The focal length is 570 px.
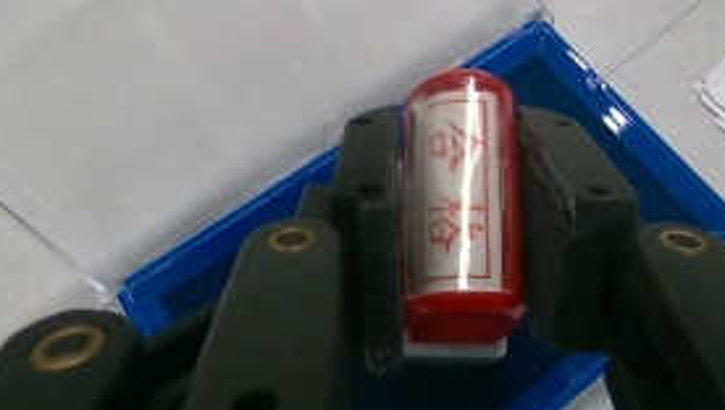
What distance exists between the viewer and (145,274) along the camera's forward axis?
0.138m

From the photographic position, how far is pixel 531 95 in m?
0.152

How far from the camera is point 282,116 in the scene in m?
0.171

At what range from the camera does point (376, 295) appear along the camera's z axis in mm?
87

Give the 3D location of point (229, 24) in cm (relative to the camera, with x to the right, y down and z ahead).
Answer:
(-4.1, -5.7, 18.5)

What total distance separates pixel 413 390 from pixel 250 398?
0.077 meters

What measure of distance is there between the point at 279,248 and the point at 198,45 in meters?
0.124

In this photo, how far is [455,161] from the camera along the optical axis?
0.330 feet

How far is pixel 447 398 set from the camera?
0.409 ft

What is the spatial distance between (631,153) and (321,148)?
8.5 centimetres

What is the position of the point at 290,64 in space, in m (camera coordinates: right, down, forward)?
(-0.022, -0.043, 0.178)

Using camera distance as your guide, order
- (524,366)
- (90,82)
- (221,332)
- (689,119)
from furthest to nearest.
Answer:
(90,82) → (689,119) → (524,366) → (221,332)

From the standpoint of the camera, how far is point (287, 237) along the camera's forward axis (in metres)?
0.082

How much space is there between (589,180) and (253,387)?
5.6cm

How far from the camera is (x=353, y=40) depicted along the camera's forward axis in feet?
0.590

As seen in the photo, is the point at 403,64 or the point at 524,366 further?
the point at 403,64

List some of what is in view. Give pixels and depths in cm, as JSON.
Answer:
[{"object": "blue ink-pad case", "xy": [676, 190], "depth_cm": 13.6}, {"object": "red stamp", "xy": [463, 208], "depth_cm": 9.8}]

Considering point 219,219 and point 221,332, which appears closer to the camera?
point 221,332
